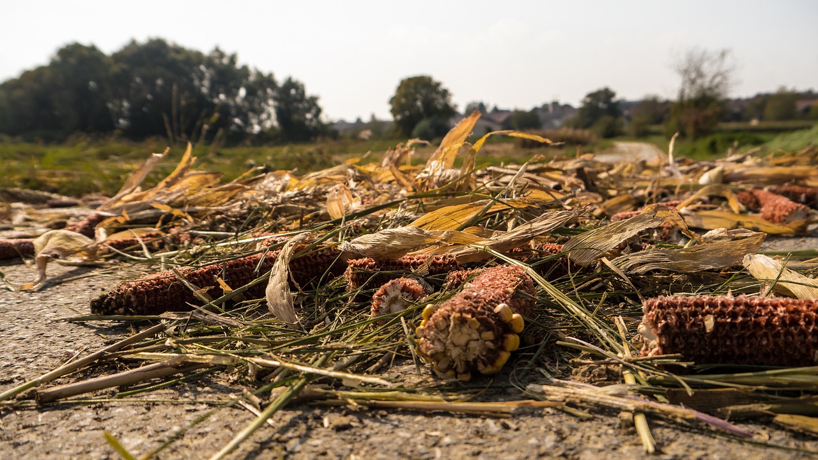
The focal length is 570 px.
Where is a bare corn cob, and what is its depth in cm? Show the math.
Position in the image: (206, 279)
Edges: (91, 306), (336, 257)
Size in the image = √((336 − 91)² + (306 − 257)²) = 250 px
Physical size ≈ 17.0 cm
Distance = focal length × physical size / size in the image = 570 × 17.0 / 250 = 38.8 cm
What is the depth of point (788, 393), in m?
0.312
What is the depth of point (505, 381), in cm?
32.9
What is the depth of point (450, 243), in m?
0.384
